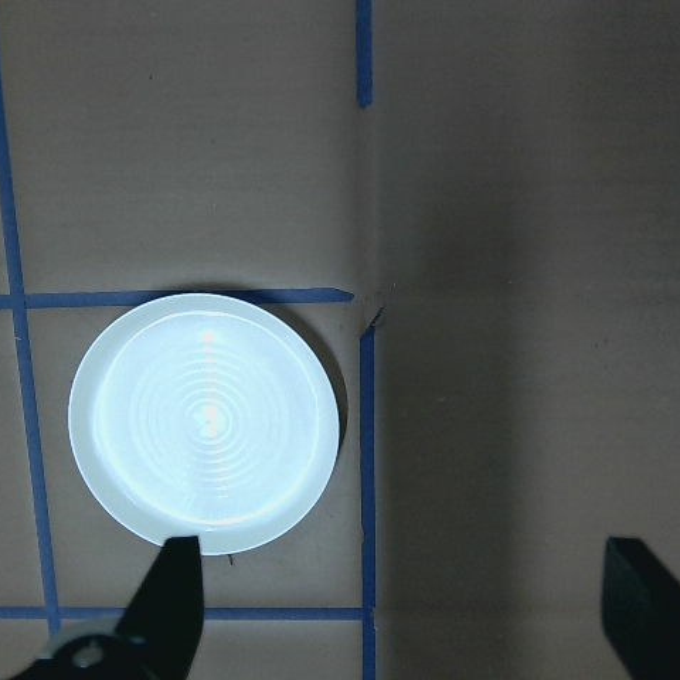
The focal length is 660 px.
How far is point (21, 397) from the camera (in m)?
0.458
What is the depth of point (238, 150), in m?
0.419
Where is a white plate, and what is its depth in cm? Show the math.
Location: (206, 418)
Edge pixels: (71, 395), (336, 450)
Size in pixels = √((336 − 71)² + (450 − 395)²) = 271 px
Actual size ≈ 18.1 cm
Distance = focal length × actual size ÷ size in pixels = 660 × 18.1 ÷ 271 = 44.1 cm
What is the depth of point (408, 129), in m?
0.412
